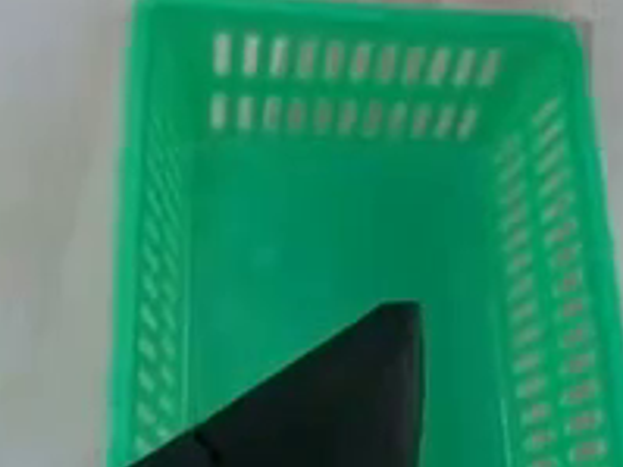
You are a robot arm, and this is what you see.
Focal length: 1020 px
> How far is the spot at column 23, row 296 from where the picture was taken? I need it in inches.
11.2 in
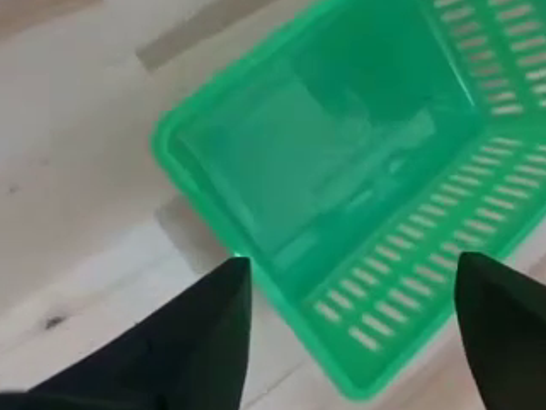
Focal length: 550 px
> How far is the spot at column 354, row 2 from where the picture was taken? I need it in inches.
9.2 in
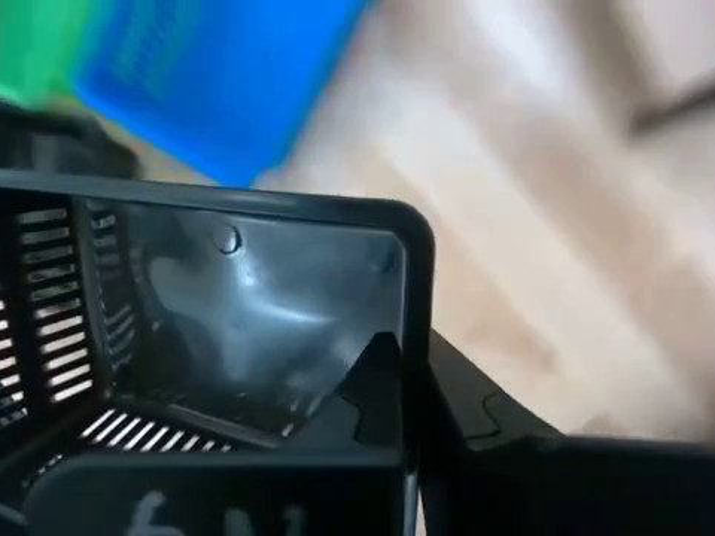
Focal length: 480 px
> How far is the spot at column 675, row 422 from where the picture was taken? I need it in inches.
10.5 in
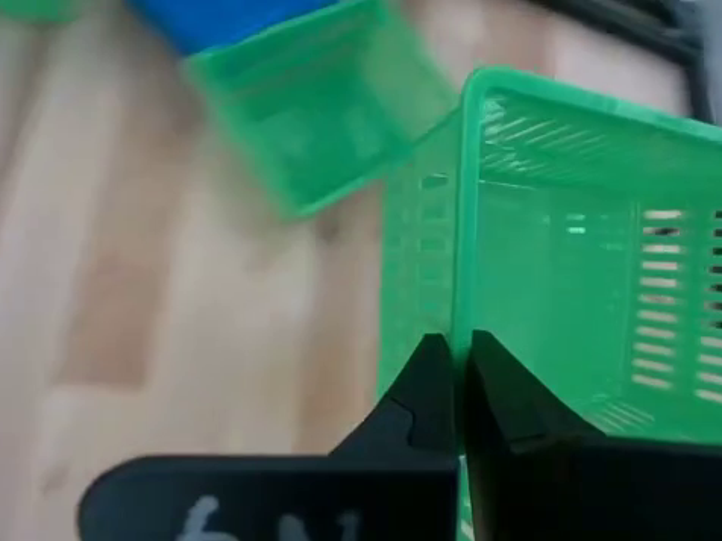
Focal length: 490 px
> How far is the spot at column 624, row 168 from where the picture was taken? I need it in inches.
6.5 in
